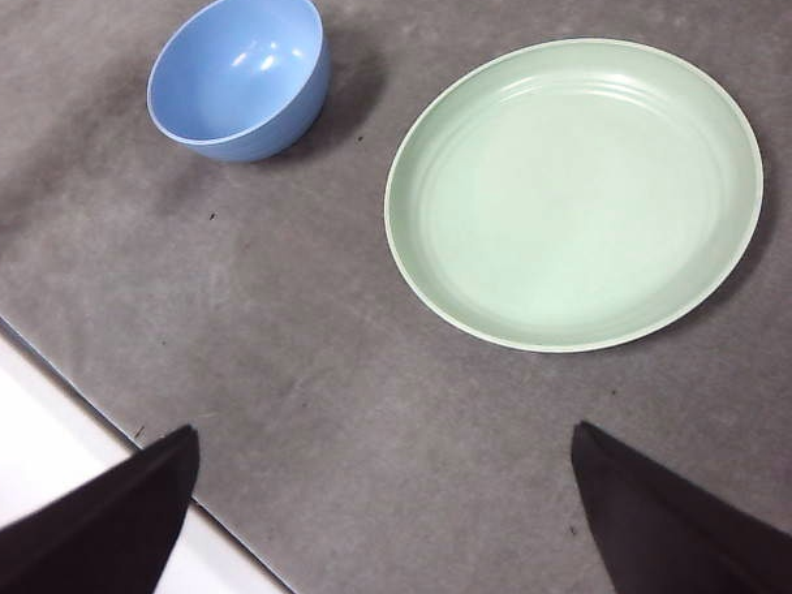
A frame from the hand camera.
Q1. Would the gripper be moving away from the blue bowl at <237, 87> if it shifted to the right? Reply YES or NO.
A1. YES

Q2. In the photo, is the blue bowl at <237, 87> further right or further left than the green plate at <576, 189>?
A2. left

Q3. For the gripper to back away from the blue bowl at <237, 87>, is the correct image-space direction up or down?
A3. down

Q4. For reaching the blue bowl at <237, 87>, does the green plate at <576, 189> go up or down in the picture?
A4. up

